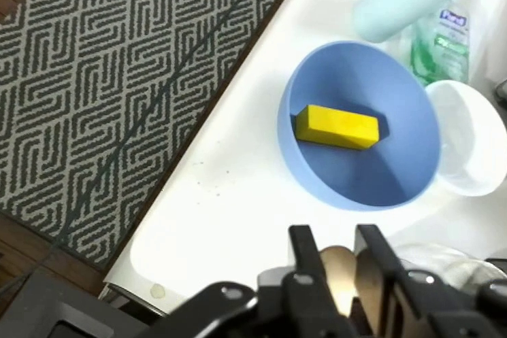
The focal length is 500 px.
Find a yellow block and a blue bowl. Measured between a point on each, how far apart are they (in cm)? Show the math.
Yellow block: pixel (331, 127), depth ≈ 49.3 cm
Blue bowl: pixel (348, 77), depth ≈ 51.3 cm
Gap across the image ≈ 5.8 cm
Depth gap = 51.3 - 49.3 = 2.0 cm
Straight-line distance = √(gap across the image² + depth gap²) = √(5.8² + 2.0²) = 6.1 cm
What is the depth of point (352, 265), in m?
0.18
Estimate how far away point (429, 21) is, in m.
0.57
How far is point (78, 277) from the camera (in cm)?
128.4
